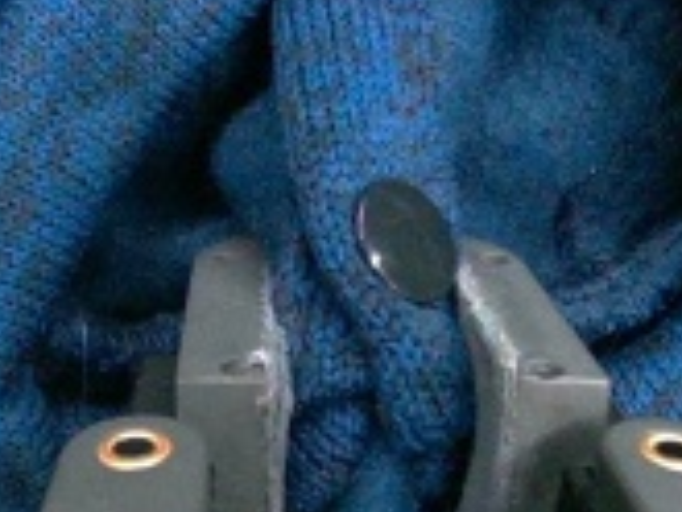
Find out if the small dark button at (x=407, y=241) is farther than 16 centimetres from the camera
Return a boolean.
false
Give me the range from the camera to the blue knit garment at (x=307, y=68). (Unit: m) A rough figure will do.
0.09 metres
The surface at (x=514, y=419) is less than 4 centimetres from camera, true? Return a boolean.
false
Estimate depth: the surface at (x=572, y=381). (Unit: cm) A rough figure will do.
8 centimetres
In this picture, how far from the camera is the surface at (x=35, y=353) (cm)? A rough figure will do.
10 centimetres
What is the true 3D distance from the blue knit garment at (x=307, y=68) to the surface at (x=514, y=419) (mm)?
41 millimetres
